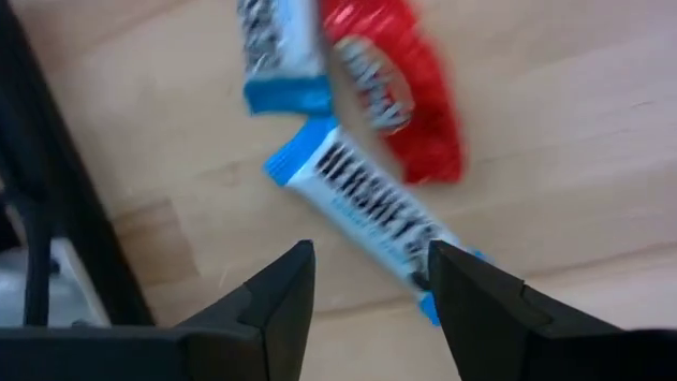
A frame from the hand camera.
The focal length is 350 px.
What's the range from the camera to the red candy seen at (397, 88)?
Approx. 11.7 cm
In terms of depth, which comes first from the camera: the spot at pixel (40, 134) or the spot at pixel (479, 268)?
The spot at pixel (479, 268)
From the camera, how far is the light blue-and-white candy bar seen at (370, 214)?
Approx. 13.2 cm
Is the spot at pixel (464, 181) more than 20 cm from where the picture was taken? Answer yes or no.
No
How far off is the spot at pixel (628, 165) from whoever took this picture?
Approx. 12.3 cm
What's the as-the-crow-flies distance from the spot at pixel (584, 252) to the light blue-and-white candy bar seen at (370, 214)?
Approx. 8.4 cm
